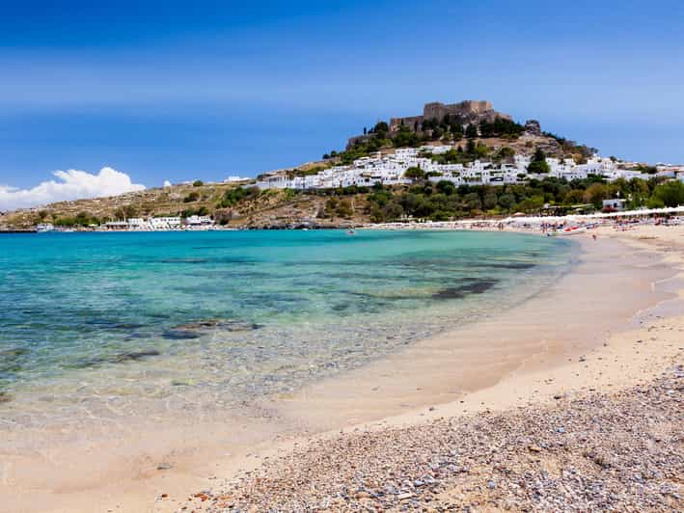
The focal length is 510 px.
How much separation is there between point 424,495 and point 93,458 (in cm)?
337

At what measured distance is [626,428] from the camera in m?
4.41

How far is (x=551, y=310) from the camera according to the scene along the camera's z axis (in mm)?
12000

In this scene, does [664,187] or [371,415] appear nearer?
[371,415]

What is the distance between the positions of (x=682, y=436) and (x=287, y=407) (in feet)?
13.4

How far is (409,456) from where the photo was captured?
4.25 m

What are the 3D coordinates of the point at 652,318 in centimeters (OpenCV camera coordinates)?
(624, 125, 1016)

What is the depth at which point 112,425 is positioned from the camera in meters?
5.81

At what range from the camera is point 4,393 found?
6.92 meters

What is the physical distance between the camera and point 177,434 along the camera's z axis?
18.1ft

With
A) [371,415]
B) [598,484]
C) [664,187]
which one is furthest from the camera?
[664,187]

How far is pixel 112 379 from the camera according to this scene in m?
7.54

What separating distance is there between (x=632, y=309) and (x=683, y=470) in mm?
9028

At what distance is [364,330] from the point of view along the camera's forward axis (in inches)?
420

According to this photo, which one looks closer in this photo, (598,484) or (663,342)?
(598,484)

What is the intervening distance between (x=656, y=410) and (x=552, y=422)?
1.03 metres

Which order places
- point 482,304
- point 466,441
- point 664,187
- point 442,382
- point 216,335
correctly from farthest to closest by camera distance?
1. point 664,187
2. point 482,304
3. point 216,335
4. point 442,382
5. point 466,441

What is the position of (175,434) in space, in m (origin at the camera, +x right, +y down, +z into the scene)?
(-1.82, 1.94, 5.51)

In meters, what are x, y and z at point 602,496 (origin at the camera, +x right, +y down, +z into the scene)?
(1.71, 1.57, 3.32)

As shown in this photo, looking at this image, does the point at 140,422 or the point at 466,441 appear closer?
the point at 466,441

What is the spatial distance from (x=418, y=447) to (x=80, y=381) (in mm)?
5470

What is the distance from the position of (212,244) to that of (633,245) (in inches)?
1763

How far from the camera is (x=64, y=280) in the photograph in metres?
22.7
